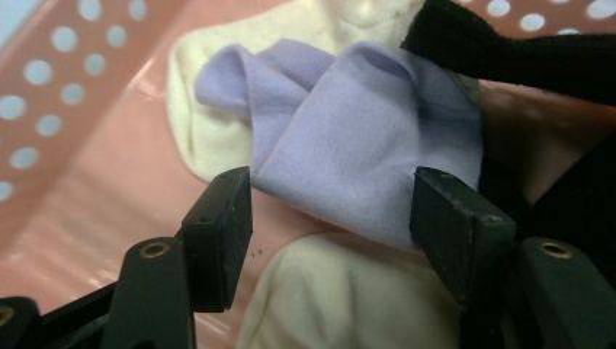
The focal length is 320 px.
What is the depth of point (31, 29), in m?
0.103
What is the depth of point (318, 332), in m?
0.124
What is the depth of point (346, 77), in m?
0.104
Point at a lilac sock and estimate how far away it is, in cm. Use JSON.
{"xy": [384, 119], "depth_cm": 10.3}
